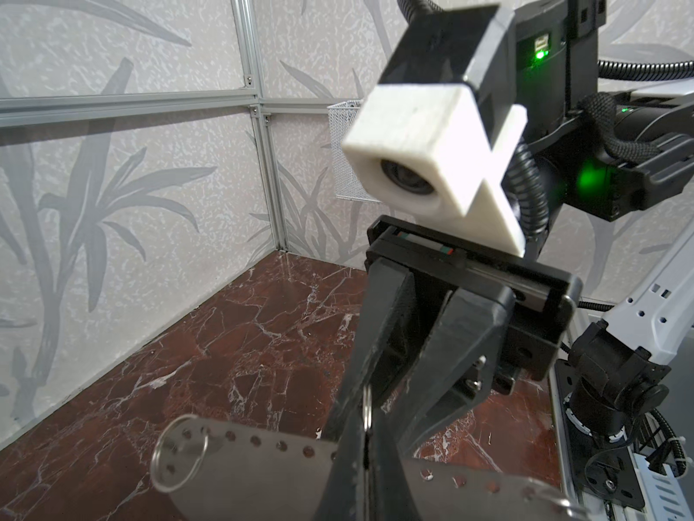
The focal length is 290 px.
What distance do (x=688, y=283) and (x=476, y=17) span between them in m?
0.398

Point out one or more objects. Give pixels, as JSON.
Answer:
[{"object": "spare silver ring", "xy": [155, 463]}, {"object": "keys", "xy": [247, 478]}]

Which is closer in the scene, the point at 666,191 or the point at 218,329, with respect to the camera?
the point at 666,191

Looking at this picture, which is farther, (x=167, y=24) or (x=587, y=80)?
(x=167, y=24)

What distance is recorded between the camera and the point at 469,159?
7.0 cm

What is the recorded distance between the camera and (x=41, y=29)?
43.9 cm

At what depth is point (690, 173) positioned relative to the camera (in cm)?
15.5

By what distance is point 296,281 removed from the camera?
2.457 ft

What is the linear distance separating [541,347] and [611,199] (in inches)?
4.24

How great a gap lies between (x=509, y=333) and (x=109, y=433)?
22.15 inches

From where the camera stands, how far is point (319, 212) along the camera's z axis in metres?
0.857

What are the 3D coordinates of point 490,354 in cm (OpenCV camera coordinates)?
(6.0, 3.6, 11.7)

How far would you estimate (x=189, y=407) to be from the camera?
0.474 metres

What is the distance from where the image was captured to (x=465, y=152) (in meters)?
0.069

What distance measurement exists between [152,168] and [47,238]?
0.196 meters

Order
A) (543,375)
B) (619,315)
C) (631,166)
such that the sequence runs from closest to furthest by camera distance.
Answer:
(543,375)
(631,166)
(619,315)

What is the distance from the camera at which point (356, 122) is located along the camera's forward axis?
8.1 cm

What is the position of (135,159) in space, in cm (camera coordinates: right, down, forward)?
(-38.6, -17.3, 57.0)
